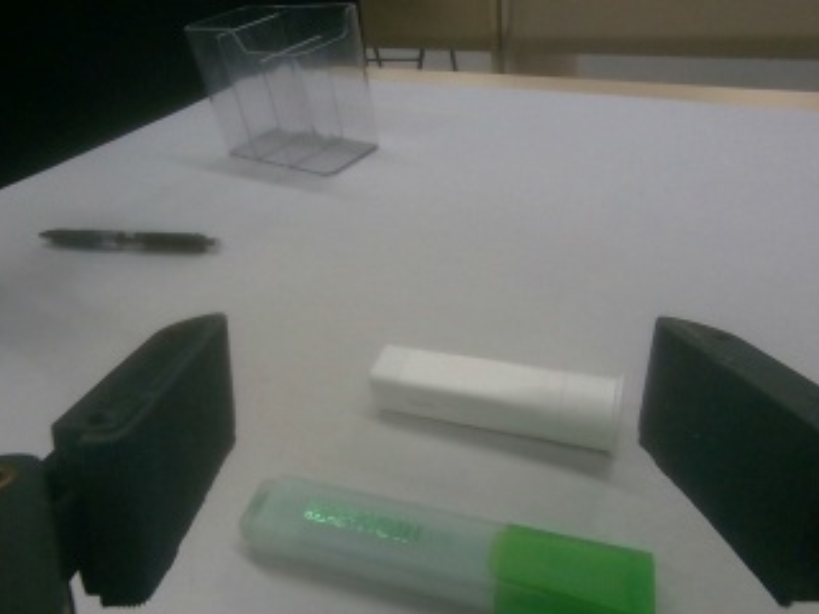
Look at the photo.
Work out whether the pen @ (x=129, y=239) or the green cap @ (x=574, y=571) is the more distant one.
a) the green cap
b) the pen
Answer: b
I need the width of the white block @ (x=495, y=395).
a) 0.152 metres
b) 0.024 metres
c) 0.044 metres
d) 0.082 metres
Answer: b
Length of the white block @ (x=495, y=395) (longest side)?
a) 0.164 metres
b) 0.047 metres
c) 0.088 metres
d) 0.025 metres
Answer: c
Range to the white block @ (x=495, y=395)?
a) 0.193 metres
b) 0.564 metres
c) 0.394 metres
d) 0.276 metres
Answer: a
